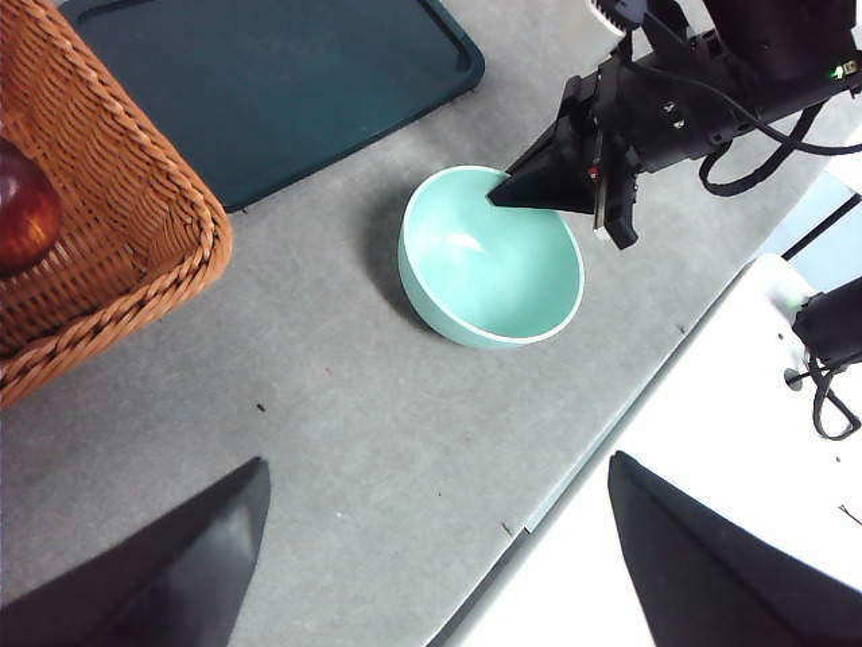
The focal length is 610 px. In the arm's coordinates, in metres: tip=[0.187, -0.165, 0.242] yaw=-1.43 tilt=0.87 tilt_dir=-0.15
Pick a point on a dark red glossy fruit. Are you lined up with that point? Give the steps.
Dark red glossy fruit: pixel (20, 208)
Spot straight below the gripper: (303, 571)
Gap right in the picture ≈ -0.144 m
Gap up in the picture ≈ 0.138 m
Picture right, in the arm's axes = (cos(yaw), sin(yaw)) = (cos(-1.43), sin(-1.43)) = (0.140, -0.990)
Picture up, in the arm's axes = (-sin(yaw), cos(yaw)) = (0.990, 0.140)
Move = gap right * picture right + gap up * picture up = -0.144 * (0.140, -0.990) + 0.138 * (0.990, 0.140) = (0.116, 0.162) m
Goal = tip + move = (0.187, -0.165) + (0.116, 0.162) = (0.303, -0.003) m
Length of the move = sqrt(0.116^2 + 0.162^2) = 0.199 m
Lined up (within 0.02 m)? 0.199 >= 0.02, so no
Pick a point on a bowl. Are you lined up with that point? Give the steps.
Bowl: pixel (492, 258)
Spot straight below the gripper: (303, 571)
Gap right in the picture ≈ 0.110 m
Gap up in the picture ≈ 0.205 m
Picture right, in the arm's axes = (cos(yaw), sin(yaw)) = (cos(-1.43), sin(-1.43)) = (0.140, -0.990)
Picture up, in the arm's axes = (-sin(yaw), cos(yaw)) = (0.990, 0.140)
Move = gap right * picture right + gap up * picture up = 0.110 * (0.140, -0.990) + 0.205 * (0.990, 0.140) = (0.218, -0.080) m
Goal = tip + move = (0.187, -0.165) + (0.218, -0.080) = (0.405, -0.245) m
Length of the move = sqrt(0.218^2 + (-0.080)^2) = 0.232 m
Lined up (within 0.02 m)? 0.232 >= 0.02, so no
